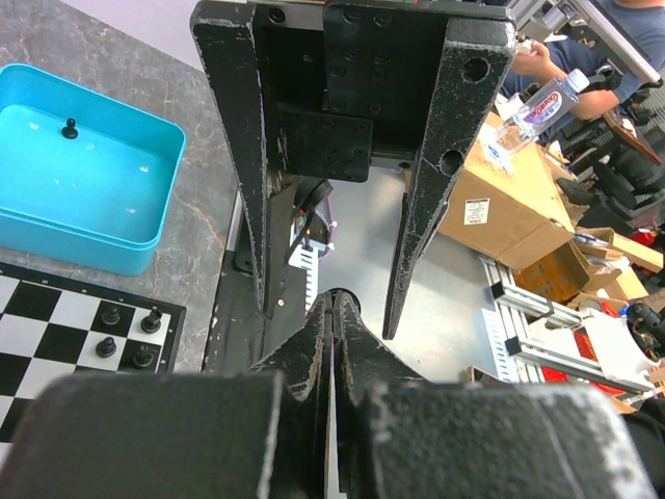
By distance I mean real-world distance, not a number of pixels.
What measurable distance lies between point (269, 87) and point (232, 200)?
0.415m

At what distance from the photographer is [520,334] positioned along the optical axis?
2.442 feet

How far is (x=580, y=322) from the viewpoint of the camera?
842 mm

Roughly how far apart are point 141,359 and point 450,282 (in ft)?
1.708

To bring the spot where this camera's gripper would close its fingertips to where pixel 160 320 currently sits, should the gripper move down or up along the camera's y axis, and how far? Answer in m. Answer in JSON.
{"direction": "down", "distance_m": 0.049}

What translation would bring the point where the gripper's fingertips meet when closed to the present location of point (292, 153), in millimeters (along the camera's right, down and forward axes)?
(-20, -66, 46)

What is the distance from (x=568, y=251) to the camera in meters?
2.111

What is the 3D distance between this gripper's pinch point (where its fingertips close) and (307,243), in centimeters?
43.3

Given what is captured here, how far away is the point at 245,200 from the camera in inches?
6.41

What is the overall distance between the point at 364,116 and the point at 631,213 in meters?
3.693

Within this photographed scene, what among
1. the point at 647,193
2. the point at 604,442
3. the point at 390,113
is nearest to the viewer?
the point at 604,442

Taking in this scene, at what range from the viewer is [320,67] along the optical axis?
0.520 ft

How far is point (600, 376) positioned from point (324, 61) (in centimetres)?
86.2

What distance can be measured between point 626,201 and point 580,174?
1.302 ft

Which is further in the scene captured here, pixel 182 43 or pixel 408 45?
pixel 182 43

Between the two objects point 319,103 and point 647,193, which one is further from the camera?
point 647,193

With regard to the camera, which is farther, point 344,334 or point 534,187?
point 534,187

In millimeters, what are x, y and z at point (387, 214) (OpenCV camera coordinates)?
(85, -64, 726)

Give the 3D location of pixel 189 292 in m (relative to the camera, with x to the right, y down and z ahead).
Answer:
(-0.164, 0.046, 0.447)

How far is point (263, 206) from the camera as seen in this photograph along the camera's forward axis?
0.534 feet

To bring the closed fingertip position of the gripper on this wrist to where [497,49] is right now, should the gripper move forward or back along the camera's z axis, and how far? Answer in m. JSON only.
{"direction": "back", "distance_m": 0.032}

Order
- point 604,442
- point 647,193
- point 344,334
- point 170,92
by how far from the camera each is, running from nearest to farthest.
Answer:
point 604,442, point 344,334, point 170,92, point 647,193

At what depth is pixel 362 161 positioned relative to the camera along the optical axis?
0.195 m

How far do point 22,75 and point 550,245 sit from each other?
845 millimetres

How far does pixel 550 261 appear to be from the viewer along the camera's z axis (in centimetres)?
219.7

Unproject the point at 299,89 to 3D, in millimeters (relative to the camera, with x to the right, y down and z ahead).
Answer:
(-16, -66, 167)

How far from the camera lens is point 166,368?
377 mm
